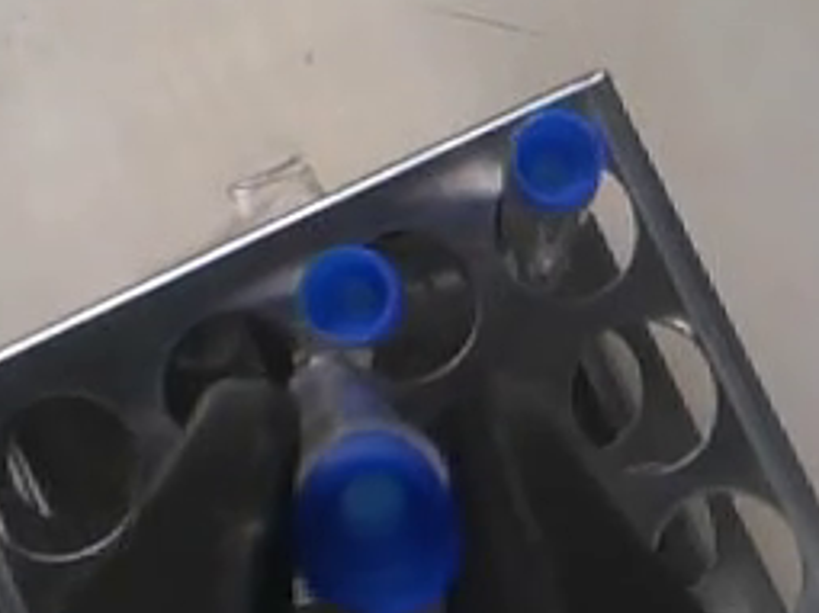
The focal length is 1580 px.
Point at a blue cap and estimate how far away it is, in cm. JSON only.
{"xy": [557, 149], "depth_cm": 19.4}
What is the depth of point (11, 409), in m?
0.211
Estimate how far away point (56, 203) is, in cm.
30.3
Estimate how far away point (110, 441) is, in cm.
21.5
